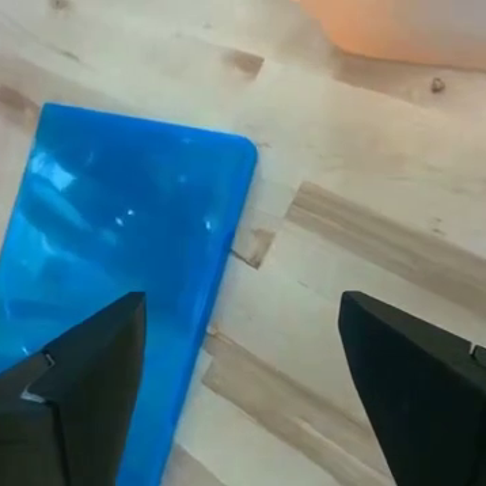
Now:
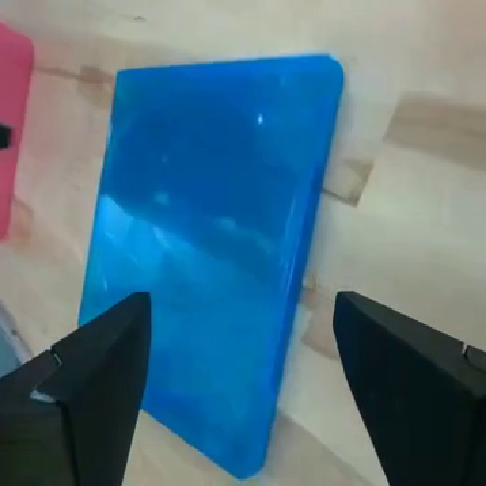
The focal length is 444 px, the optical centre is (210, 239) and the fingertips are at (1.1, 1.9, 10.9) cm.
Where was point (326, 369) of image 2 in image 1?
[222, 408]
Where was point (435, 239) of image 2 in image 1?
[319, 306]
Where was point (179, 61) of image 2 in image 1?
[108, 108]
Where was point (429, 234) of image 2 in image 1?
[319, 302]
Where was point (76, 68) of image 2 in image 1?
out of view
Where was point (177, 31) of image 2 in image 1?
[108, 79]
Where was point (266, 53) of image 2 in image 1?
[191, 122]
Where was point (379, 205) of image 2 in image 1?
[278, 271]
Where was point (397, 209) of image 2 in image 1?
[292, 277]
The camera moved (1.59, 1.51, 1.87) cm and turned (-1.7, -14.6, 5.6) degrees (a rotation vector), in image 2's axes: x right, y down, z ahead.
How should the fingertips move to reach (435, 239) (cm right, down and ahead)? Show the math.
In image 1: (319, 306)
Lens distortion: small
Without the rotation = (319, 306) rotated by (1.7, 14.6, -5.6) degrees = (455, 281)
Parallax in y = 281 - 239 = 42 px
Pixels from centre = 281 - 239 = 42 px
Depth = (focal length · move down - pixels from centre · move ahead) / parallax = (444 · 1.51 - 42 · 1.87) / 42 = (670.44 - 78.54) / 42 = 591.9 / 42 = 14.1 cm
Right of the camera = (x - centre x) · depth / focal length = (435 - 210) · 14.1 / 444 = 7.1 cm
Down from the camera = (y - centre y) · depth / focal length = (239 - 239) · 14.1 / 444 = 0.0 cm
From the fingertips = (right, down, depth) - fingertips = (7.1, 0.0, 14.1) - (1.1, 1.9, 10.9) = (6.0, -1.9, 3.2) cm
Between the fingers? no
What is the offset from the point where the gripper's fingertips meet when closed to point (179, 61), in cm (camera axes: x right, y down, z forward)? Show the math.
In image 1: (108, 108)
Lens distortion: small
Without the rotation = (108, 108) rotated by (1.7, 14.6, -5.6) degrees = (210, 102)
Parallax in y = 102 - 61 = 41 px
Pixels from centre = 102 - 239 = -137 px
Depth = (focal length · move down - pixels from centre · move ahead) / parallax = (444 · 1.51 - (-137) · 1.87) / 41 = (670.44 - (-256.19)) / 41 = 926.63 / 41 = 22.6 cm
Right of the camera = (x - centre x) · depth / focal length = (179 - 210) · 22.6 / 444 = -1.6 cm
Down from the camera = (y - centre y) · depth / focal length = (61 - 239) · 22.6 / 444 = -9.1 cm
From the fingertips = (right, down, depth) - fingertips = (-1.6, -9.1, 22.6) - (1.1, 1.9, 10.9) = (-2.7, -11.0, 11.7) cm
Between the fingers? no
